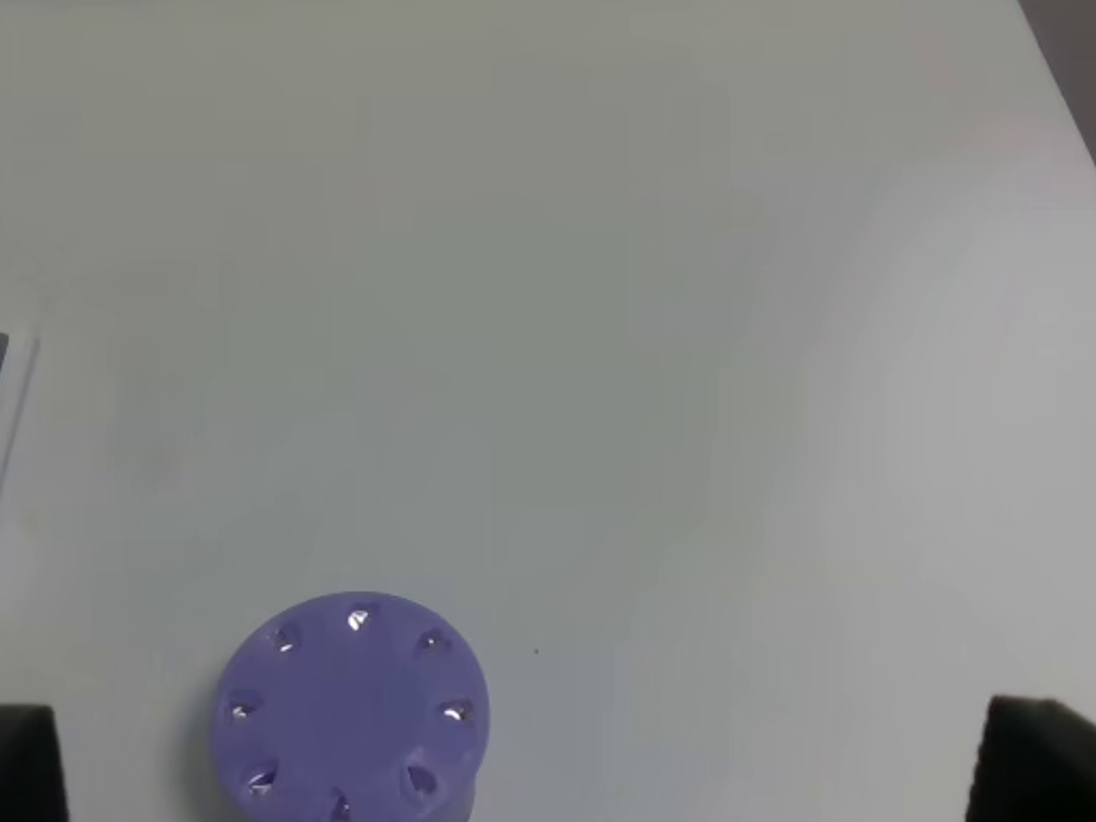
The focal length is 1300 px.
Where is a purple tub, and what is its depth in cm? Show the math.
Location: (353, 737)
Opposite edges: (216, 709), (478, 772)
Apparent span = sqrt((478 - 216)^2 + (772 - 709)^2) = 269 px
Real span: about 7.4 cm
Distance = focal length * real span / apparent span = 1300 * 7.4 / 269 = 35.8 cm
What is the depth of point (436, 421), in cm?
48.7
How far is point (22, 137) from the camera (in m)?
0.582
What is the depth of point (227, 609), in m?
0.438
